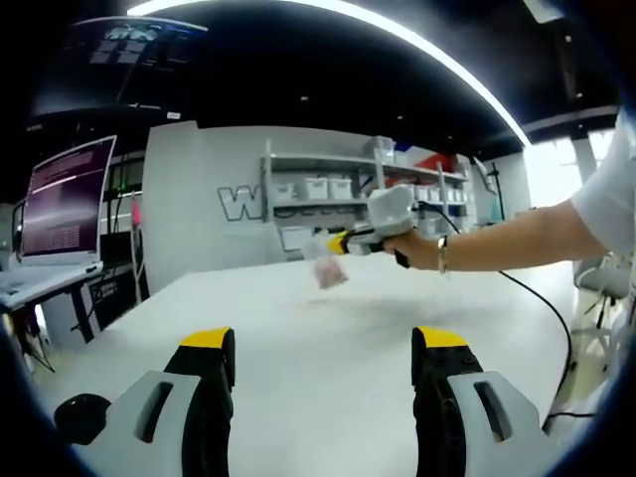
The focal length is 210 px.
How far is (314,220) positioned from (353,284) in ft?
8.278

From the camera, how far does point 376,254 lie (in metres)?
1.205

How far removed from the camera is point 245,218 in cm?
273.9

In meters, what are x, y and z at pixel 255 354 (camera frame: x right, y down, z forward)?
(-0.091, 0.160, 0.248)

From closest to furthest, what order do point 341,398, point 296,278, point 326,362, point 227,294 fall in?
1. point 341,398
2. point 326,362
3. point 227,294
4. point 296,278

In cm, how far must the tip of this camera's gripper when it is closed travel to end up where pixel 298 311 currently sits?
31.0

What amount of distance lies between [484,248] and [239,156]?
303.8cm

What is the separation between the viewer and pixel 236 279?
31.98 inches

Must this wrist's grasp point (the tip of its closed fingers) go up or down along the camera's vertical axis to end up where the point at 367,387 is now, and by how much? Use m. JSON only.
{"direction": "down", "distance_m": 0.099}

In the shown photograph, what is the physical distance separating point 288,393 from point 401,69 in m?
3.027

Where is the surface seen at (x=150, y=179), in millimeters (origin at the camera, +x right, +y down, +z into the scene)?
(-2262, -766, 2023)

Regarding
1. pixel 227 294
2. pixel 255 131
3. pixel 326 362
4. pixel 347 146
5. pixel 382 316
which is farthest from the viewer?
pixel 347 146

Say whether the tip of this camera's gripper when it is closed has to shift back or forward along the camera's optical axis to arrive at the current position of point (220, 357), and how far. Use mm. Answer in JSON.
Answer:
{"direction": "back", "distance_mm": 50}

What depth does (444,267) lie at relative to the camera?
0.959 feet

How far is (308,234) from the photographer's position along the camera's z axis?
272.9cm

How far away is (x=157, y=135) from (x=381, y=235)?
3.248 m

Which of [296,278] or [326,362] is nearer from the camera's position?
[326,362]

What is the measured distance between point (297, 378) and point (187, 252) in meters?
2.732

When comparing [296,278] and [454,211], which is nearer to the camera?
[296,278]

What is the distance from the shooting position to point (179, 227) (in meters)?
2.277

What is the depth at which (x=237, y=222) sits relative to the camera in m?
2.678

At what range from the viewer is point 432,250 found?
1.006 ft

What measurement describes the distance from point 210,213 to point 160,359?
265.8cm

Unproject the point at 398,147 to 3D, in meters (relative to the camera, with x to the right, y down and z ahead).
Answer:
(1.570, -1.831, 3.827)

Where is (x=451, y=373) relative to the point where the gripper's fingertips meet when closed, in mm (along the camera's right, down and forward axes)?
(51, 1, -68)

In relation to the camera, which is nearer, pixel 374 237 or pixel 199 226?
pixel 374 237

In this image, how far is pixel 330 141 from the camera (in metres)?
3.321
